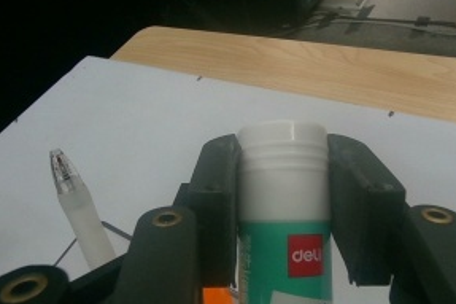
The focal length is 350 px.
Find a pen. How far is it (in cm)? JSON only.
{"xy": [75, 201], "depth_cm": 13.5}
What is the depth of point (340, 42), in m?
1.460
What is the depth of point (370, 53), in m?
0.359
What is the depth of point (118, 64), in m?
0.432
